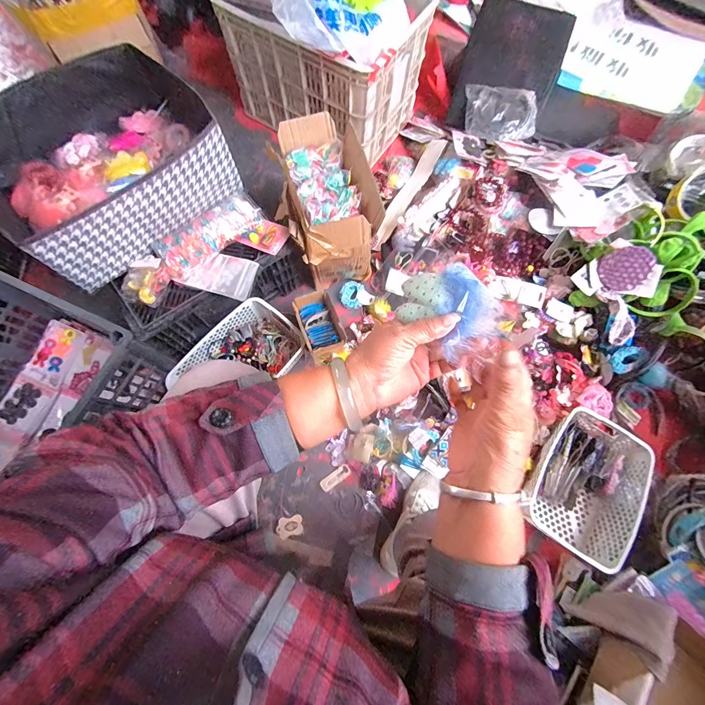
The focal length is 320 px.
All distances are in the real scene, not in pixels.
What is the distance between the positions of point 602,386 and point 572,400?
0.072 m

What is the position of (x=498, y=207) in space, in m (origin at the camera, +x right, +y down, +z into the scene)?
(0.392, -0.388, 0.871)

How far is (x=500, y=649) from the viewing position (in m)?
0.230

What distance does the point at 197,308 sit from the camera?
71.9 centimetres

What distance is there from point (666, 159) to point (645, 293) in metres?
0.426

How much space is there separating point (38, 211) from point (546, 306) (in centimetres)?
112.8

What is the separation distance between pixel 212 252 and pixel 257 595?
2.112 ft

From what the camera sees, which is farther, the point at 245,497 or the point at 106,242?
the point at 106,242

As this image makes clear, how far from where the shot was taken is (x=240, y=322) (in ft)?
2.691

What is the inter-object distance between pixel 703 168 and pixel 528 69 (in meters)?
0.544

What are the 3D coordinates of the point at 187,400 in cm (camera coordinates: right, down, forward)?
(-14.9, 4.4, 29.4)

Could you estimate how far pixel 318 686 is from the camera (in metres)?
0.203

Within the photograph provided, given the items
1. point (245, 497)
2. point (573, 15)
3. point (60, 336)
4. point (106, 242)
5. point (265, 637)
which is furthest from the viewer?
point (573, 15)

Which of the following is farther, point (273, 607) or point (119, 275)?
point (119, 275)

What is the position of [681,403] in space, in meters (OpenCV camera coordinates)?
(0.827, 0.128, 0.816)

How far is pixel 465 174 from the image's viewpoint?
3.013 ft

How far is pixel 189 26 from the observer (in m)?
1.121

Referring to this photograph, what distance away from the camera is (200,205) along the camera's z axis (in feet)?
2.297

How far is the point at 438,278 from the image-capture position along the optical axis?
31.3cm

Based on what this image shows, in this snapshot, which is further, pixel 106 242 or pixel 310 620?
pixel 106 242

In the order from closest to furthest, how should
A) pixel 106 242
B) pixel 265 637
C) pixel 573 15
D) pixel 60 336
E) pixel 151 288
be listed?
pixel 265 637 → pixel 106 242 → pixel 151 288 → pixel 60 336 → pixel 573 15

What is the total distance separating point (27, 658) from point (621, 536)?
3.024 feet

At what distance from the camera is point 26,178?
0.651 metres
